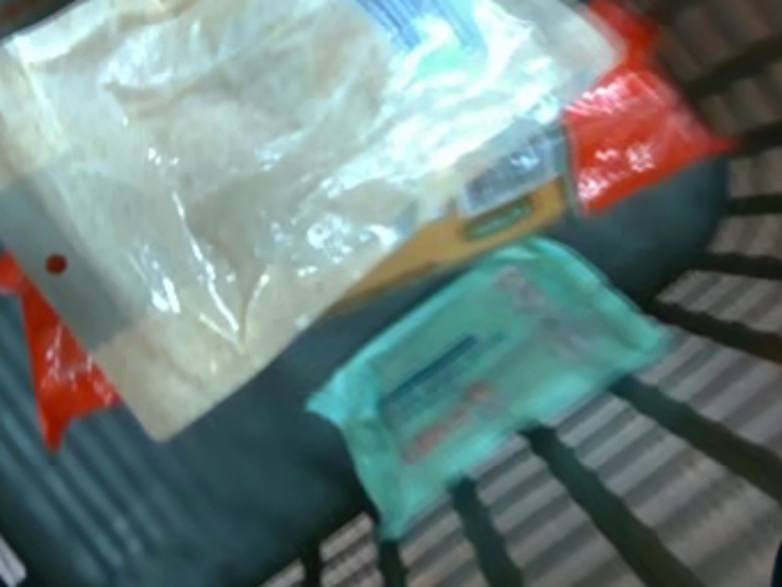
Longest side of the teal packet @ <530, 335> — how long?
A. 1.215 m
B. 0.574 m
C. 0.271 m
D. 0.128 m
D.
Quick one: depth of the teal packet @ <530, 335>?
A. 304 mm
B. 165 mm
A.
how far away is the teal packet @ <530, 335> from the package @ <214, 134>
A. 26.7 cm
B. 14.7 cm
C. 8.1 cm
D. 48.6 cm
B.
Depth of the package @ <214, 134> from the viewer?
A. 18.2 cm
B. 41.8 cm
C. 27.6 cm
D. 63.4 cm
C.
